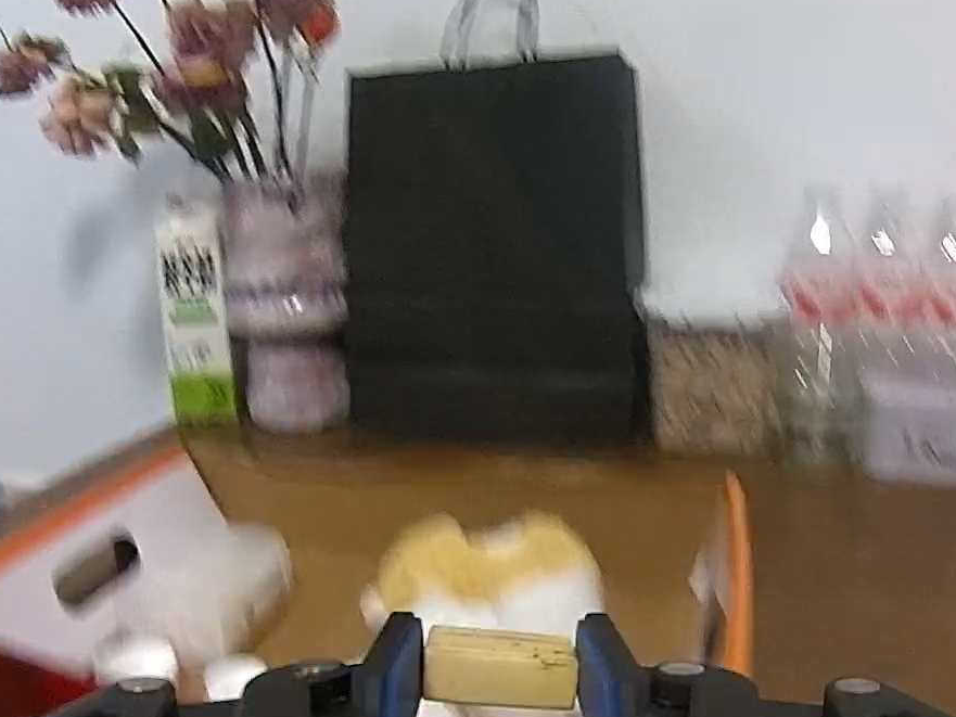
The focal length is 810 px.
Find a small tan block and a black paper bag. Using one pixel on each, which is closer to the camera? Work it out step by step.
Small tan block: pixel (498, 666), depth ≈ 12.8 cm
Black paper bag: pixel (492, 243), depth ≈ 65.4 cm
Depths: 12.8 < 65.4
Closer: small tan block
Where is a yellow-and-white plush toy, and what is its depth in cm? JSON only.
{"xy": [486, 558], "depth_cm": 36.9}
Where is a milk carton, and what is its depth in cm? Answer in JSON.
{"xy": [195, 319], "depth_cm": 77.4}
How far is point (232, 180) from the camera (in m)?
0.70
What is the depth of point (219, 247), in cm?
75.4
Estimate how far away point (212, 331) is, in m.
0.78
